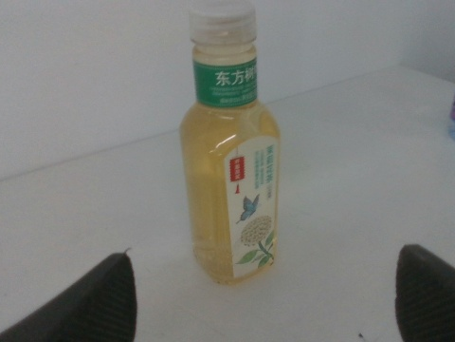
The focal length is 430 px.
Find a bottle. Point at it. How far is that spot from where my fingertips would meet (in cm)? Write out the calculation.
Where the fingertips would meet: at (268, 276), depth ≈ 11.9 cm
Bottle: at (229, 151), depth ≈ 27.1 cm
Forward = object depth - fingertip depth = 27.1 - 11.9 = 15.2 cm
Right of the fingertips ≈ -2.0 cm
Down from the fingertips ≈ -4.2 cm
Total distance = √(forward² + right² + down²) = √(15.2² + (-2.0)² + (-4.2)²) = 15.9 cm
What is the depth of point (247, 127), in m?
0.27
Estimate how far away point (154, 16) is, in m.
0.48
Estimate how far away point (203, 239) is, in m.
0.33
